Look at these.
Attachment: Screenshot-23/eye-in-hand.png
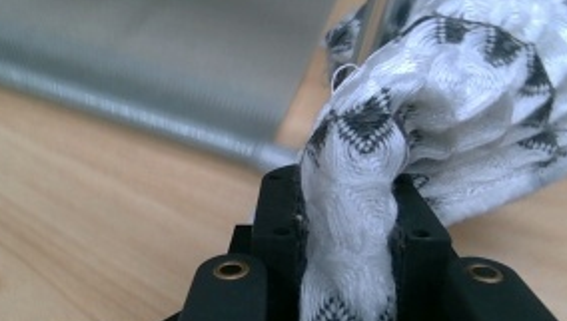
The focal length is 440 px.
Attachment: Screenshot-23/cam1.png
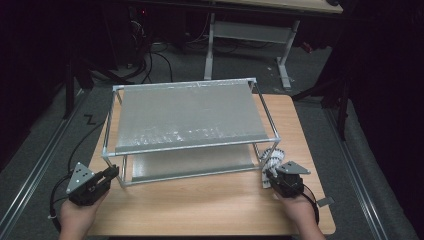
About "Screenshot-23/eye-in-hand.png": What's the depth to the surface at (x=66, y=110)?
0.172 m
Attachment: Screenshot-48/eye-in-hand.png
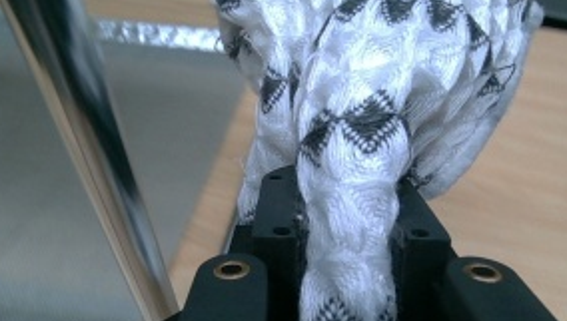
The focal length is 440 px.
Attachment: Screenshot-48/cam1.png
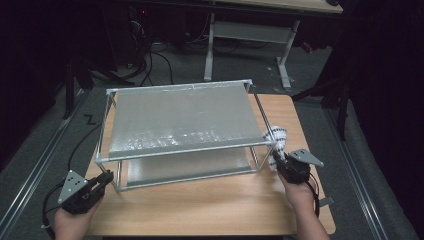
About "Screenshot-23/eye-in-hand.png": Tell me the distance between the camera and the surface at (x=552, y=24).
0.098 m
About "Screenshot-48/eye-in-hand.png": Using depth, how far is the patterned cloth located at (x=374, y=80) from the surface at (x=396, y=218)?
0.028 m
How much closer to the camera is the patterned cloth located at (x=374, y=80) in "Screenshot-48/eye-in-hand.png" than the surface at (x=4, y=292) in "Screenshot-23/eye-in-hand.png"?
0.043 m
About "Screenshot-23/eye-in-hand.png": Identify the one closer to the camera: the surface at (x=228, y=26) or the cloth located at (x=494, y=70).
the cloth located at (x=494, y=70)
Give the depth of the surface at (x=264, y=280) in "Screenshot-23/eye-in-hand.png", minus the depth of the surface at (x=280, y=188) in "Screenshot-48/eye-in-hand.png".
-0.025 m
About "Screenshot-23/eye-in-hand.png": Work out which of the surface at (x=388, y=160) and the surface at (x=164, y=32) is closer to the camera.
the surface at (x=388, y=160)
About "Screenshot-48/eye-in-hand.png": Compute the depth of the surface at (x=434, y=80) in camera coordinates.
0.090 m
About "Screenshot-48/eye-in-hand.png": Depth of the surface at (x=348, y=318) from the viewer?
0.074 m
